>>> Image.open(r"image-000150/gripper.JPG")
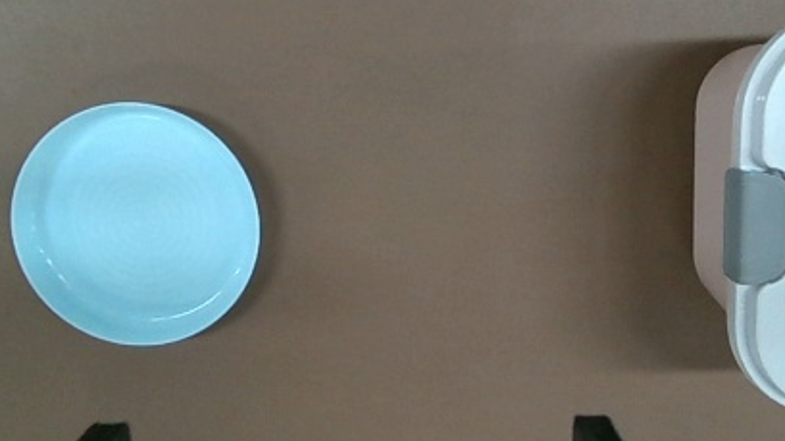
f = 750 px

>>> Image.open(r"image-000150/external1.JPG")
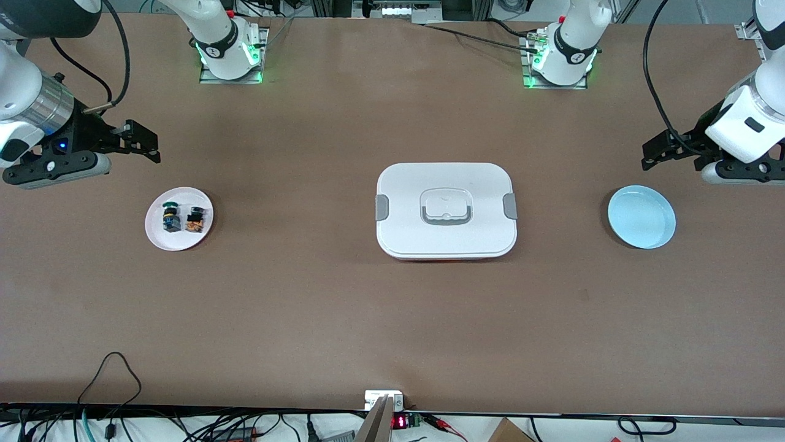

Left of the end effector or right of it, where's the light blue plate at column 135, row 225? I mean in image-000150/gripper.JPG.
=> left
